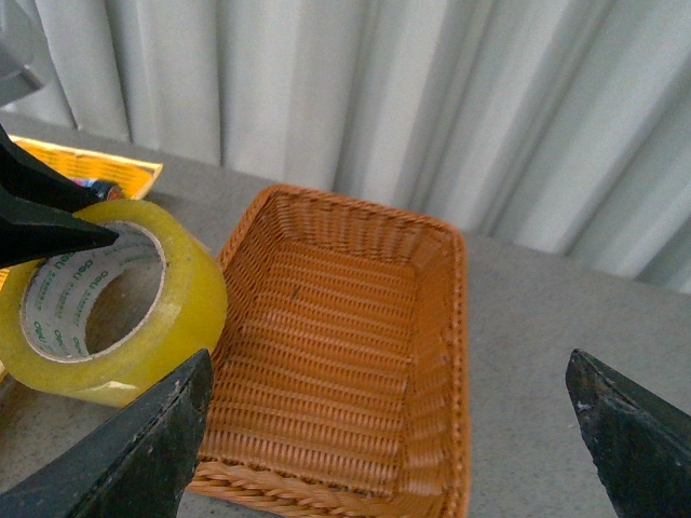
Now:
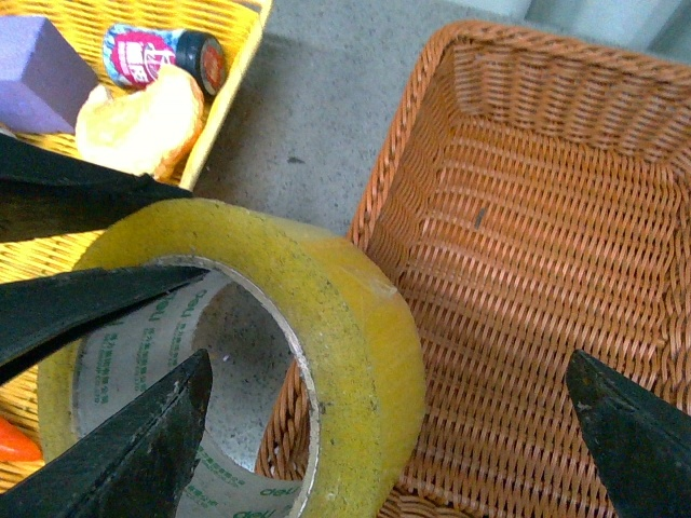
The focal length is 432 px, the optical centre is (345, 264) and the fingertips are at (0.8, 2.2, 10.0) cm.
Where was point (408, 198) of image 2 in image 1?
[245, 276]
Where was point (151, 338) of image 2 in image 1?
[70, 290]
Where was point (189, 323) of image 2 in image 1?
[92, 294]
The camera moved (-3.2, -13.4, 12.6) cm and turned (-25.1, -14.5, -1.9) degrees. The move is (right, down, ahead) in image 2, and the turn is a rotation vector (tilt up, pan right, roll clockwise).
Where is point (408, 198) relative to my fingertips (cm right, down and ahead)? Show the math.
Match in image 1: (245, 276)
Lens distortion: small
Corrected for the turn = (245, 276) rotated by (25.1, 14.5, 1.9) degrees = (357, 76)
Parallax in y = 76 - 198 = -122 px
Pixels from centre = 76 - 264 = -188 px
Depth = (focal length · move down - pixels from centre · move ahead) / parallax = (432 · (-13.4) - (-188) · 12.6) / (-122) = (-5788.8 - (-2368.8)) / (-122) = -3420 / (-122) = 28.0 cm
Right of the camera = (x - centre x) · depth / focal length = (408 - 345) · 28.0 / 432 = 4.1 cm
Down from the camera = (y - centre y) · depth / focal length = (198 - 264) · 28.0 / 432 = -4.3 cm
Offset = (right, down, depth) - fingertips = (4.1, -4.3, 28.0) - (0.8, 2.2, 10.0) = (3.3, -6.5, 18.0) cm
Would the fingertips close on that exact spot? no
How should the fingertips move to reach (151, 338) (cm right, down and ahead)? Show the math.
Match in image 1: (70, 290)
Lens distortion: small
Corrected for the turn = (70, 290) rotated by (25.1, 14.5, 1.9) degrees = (195, 93)
Parallax in y = 93 - 338 = -245 px
Pixels from centre = 93 - 264 = -171 px
Depth = (focal length · move down - pixels from centre · move ahead) / parallax = (432 · (-13.4) - (-171) · 12.6) / (-245) = (-5788.8 - (-2154.6)) / (-245) = -3634.2 / (-245) = 14.8 cm
Right of the camera = (x - centre x) · depth / focal length = (151 - 345) · 14.8 / 432 = -6.6 cm
Down from the camera = (y - centre y) · depth / focal length = (338 - 264) · 14.8 / 432 = 2.5 cm
Offset = (right, down, depth) - fingertips = (-6.6, 2.5, 14.8) - (0.8, 2.2, 10.0) = (-7.4, 0.3, 4.8) cm
Would the fingertips close on that exact spot? no
